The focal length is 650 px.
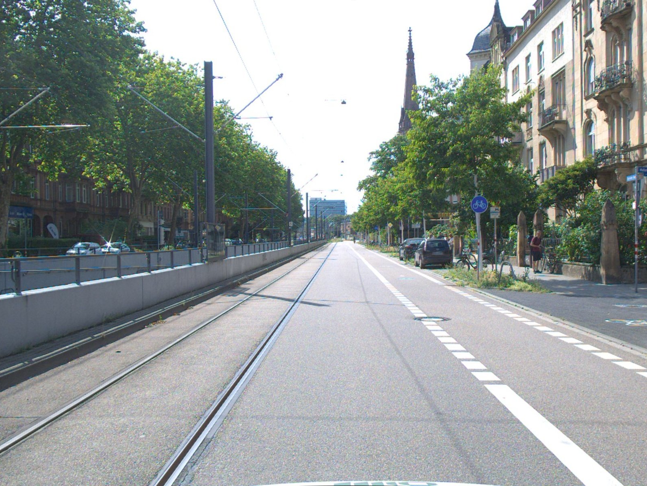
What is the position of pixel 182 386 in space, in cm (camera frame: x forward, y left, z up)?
(697, 149, -144)

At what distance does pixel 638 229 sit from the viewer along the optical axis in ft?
70.4

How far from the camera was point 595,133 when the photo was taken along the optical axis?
3661cm

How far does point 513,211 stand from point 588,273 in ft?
48.0

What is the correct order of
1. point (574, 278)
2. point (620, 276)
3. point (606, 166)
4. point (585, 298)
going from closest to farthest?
point (585, 298)
point (620, 276)
point (574, 278)
point (606, 166)

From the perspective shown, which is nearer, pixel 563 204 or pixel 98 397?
pixel 98 397

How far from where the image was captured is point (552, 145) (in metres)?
43.8

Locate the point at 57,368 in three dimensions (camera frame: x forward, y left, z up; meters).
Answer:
(8.22, 3.28, -1.48)

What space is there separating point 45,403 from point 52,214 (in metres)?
73.2

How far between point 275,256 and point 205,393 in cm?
3485

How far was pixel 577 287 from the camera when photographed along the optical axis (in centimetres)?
1975

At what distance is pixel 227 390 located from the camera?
6828mm

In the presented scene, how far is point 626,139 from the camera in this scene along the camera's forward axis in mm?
32471

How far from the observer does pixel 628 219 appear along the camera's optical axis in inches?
856

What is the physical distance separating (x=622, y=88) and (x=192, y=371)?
30045 millimetres

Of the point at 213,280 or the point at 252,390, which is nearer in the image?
the point at 252,390

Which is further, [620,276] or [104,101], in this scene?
[104,101]

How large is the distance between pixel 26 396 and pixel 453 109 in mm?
19518

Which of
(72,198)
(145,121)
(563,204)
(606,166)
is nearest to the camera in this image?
(606,166)

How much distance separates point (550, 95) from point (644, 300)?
30.7m

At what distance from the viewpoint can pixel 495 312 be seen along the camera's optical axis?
46.0ft

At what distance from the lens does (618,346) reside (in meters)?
9.49

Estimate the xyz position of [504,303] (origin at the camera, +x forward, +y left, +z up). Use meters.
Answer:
(16.00, -4.49, -1.42)
